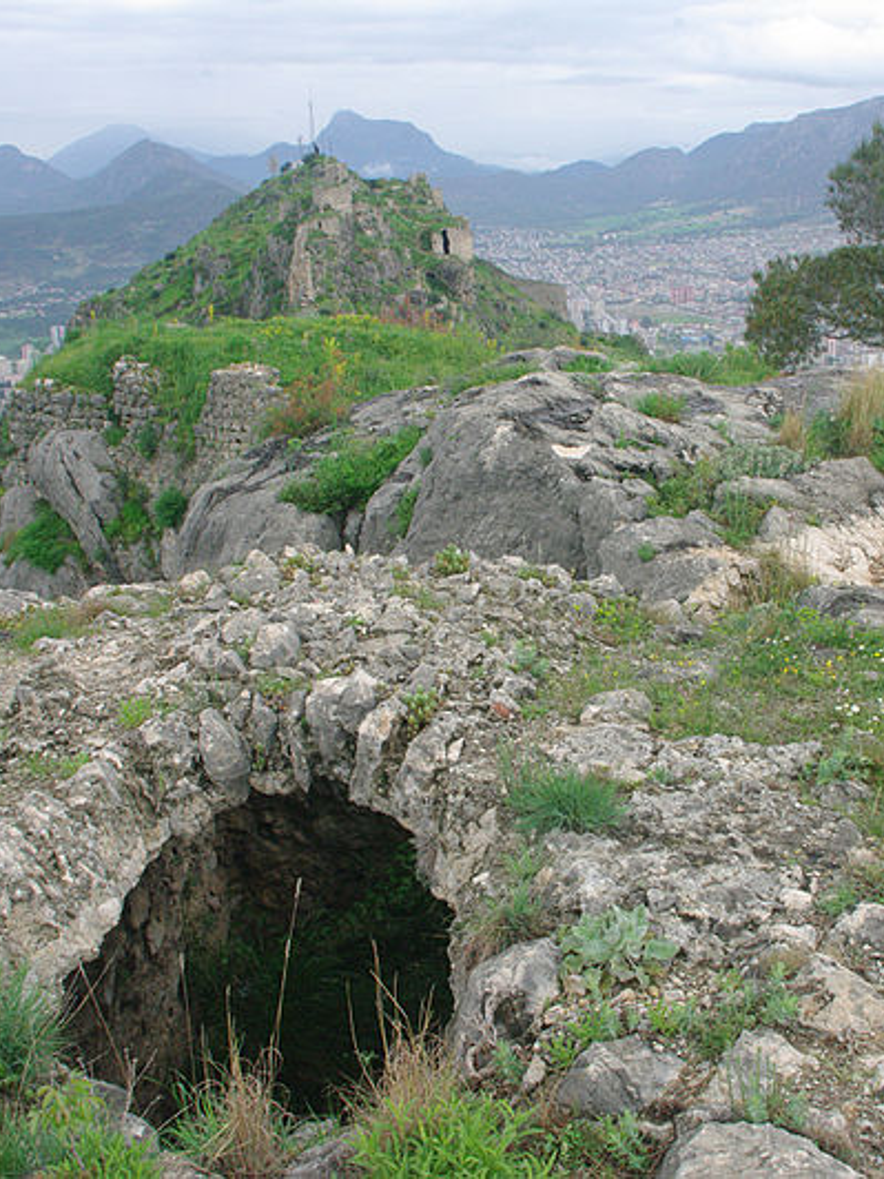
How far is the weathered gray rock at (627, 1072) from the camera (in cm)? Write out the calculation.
Edge pixels: (558, 1084), (683, 1069)
Real span ≈ 39.2 cm
Span in pixels = √((683 - 558)² + (1084 - 1069)²) = 126 px
Focal length ≈ 980 px
Depth = focal length · real span / span in pixels = 980 · 39.2 / 126 = 304.9 cm
